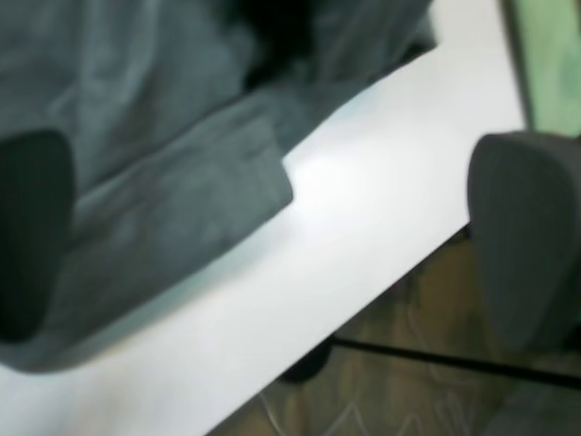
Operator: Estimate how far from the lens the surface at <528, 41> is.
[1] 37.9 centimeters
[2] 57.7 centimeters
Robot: 1
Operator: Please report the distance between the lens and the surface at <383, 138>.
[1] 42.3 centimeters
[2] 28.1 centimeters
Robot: 2
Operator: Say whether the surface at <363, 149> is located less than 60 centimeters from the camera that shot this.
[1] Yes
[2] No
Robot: 1
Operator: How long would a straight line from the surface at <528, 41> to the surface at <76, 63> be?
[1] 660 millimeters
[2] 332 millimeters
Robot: 2
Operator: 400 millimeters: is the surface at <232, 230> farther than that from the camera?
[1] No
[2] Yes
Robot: 1
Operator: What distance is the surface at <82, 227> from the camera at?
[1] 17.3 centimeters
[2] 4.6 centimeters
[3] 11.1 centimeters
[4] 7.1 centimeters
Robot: 1
